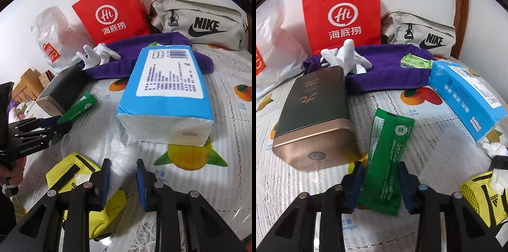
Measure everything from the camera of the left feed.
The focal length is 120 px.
Nearer to camera: the white tissue at (122, 159), or the spot at (144, 43)? Answer in JSON.
Answer:
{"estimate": "white tissue at (122, 159)"}
If you measured straight from the spot at (117, 192) to the blue tissue pack at (168, 77) with a ruler, what would you get, in centimeters? Answer in JSON.
Answer:
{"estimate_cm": 12.7}
The blue tissue pack at (168, 77) is how far from the camera, in centimeters? Answer in JSON.
Answer:
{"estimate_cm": 11.2}
please estimate depth for the spot at (108, 65)
[centimeters] Answer in JSON.
Answer:
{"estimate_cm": 23.4}
